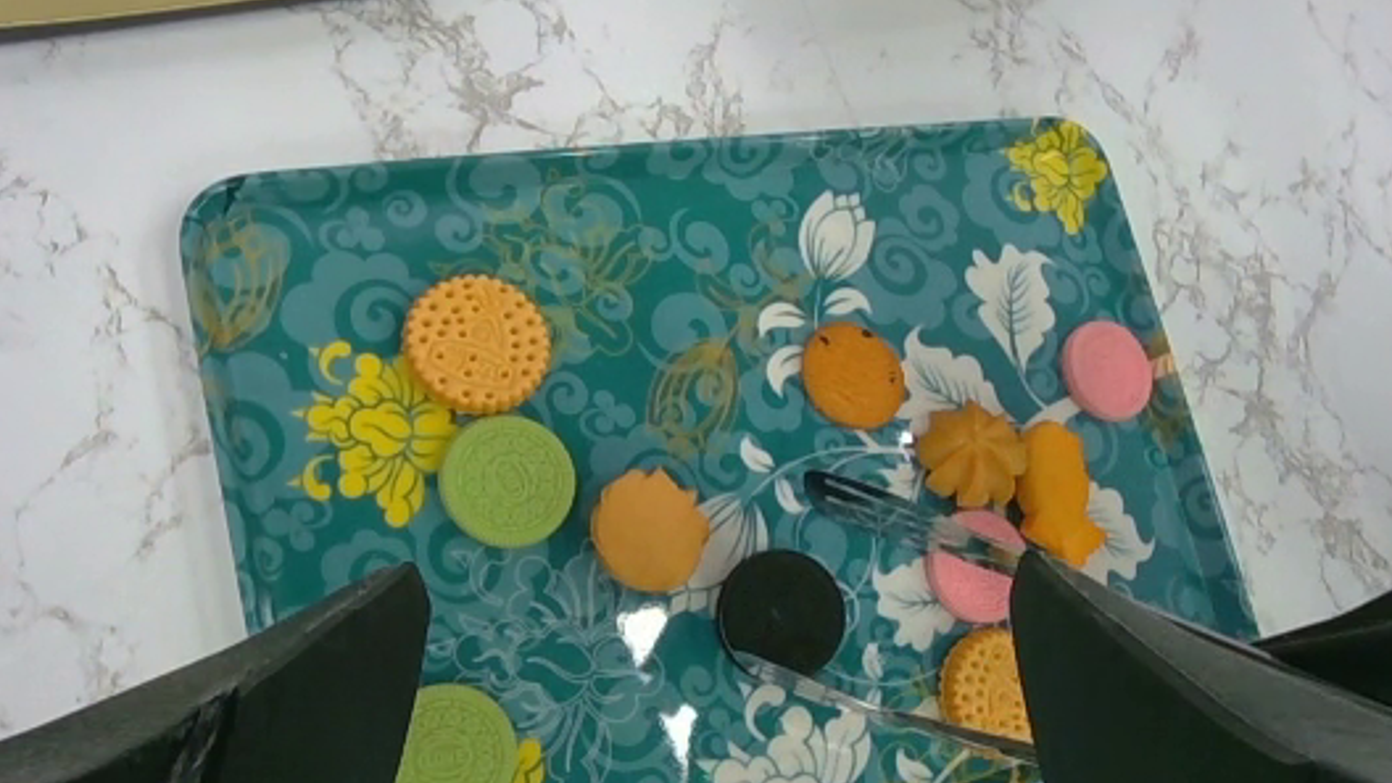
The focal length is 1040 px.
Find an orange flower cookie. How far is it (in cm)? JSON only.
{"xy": [968, 446], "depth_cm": 39.1}
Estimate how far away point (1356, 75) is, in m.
0.56
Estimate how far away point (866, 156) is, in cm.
42.8
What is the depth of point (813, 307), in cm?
40.4
